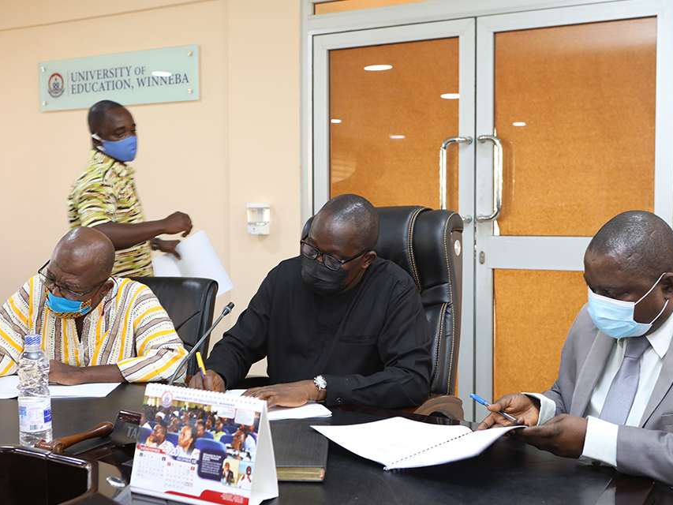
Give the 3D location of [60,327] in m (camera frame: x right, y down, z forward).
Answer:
(-0.80, 0.22, 1.88)

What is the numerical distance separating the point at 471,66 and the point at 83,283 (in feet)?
7.81

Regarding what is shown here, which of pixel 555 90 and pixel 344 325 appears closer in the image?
pixel 344 325

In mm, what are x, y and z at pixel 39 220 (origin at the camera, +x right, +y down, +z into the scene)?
(-2041, -220, 4481)

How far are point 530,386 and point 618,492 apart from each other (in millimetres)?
2461

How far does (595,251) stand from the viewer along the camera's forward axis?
1.35 m

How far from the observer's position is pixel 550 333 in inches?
133

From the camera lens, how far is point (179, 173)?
4099mm

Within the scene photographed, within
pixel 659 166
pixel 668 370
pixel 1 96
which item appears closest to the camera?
pixel 668 370

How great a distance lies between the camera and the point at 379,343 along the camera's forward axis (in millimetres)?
1888

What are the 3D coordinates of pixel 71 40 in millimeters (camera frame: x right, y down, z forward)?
(-1757, -1404, 4322)

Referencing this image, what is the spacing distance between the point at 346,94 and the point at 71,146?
196cm

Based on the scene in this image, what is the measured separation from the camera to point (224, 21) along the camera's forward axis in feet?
12.8

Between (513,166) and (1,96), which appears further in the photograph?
(1,96)

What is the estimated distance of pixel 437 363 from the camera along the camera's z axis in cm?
201

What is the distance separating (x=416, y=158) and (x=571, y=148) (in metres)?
0.78

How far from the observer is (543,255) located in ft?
10.9

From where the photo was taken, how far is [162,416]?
3.34 ft

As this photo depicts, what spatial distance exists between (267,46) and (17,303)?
235cm

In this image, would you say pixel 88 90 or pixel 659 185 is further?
pixel 88 90

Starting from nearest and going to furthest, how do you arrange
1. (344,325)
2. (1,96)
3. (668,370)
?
(668,370) < (344,325) < (1,96)

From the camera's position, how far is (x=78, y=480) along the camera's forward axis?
1.06m

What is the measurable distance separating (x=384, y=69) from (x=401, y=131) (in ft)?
1.17
